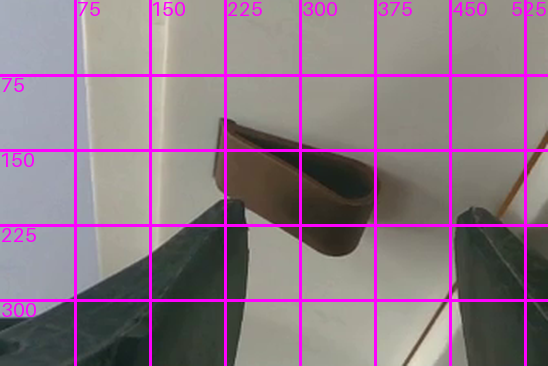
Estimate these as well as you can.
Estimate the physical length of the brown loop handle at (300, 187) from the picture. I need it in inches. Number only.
1.4

